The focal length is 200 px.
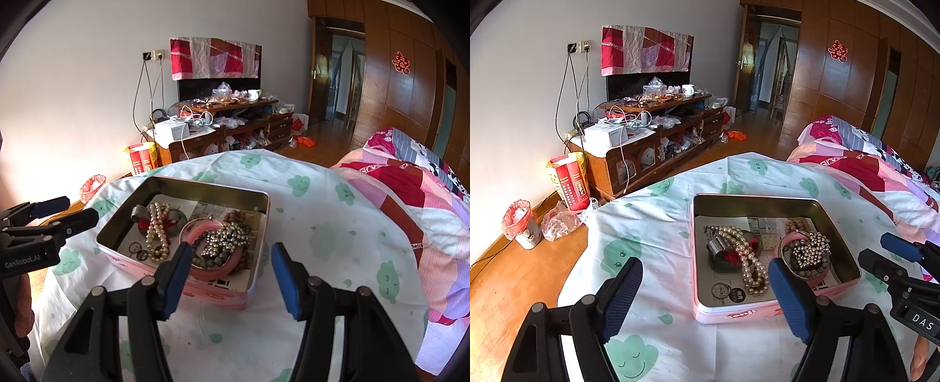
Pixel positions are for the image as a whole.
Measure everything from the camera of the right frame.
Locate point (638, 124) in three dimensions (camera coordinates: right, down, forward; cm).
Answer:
(-40.1, -41.1, 109.8)

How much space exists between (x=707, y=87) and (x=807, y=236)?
2344mm

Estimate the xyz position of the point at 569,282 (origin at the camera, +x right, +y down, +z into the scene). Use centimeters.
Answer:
(-16.1, 10.4, 17.0)

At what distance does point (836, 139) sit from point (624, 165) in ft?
4.282

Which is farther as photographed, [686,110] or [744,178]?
[686,110]

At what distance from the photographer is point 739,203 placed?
0.267 meters

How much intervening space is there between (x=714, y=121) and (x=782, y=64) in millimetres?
3138

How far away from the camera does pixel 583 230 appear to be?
0.944 metres

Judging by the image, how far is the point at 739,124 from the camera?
282.6 cm

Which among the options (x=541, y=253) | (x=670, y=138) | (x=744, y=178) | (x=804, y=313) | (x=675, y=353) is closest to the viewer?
(x=804, y=313)

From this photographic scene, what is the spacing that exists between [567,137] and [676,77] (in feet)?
3.341

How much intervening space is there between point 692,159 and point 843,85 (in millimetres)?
2402

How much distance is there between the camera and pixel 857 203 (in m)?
0.339

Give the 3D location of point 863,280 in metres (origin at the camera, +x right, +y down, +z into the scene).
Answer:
(0.239, 0.126, 0.194)

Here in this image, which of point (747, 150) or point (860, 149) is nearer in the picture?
point (860, 149)

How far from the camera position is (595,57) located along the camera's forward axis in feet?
2.978

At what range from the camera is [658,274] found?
0.192m

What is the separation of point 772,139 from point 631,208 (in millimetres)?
2596

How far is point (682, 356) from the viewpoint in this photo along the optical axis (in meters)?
0.123

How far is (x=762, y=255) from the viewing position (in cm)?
23.3

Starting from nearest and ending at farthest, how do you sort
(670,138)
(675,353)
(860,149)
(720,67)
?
(675,353)
(860,149)
(670,138)
(720,67)

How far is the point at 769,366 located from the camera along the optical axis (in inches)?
4.69

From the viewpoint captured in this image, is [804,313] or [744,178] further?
[744,178]
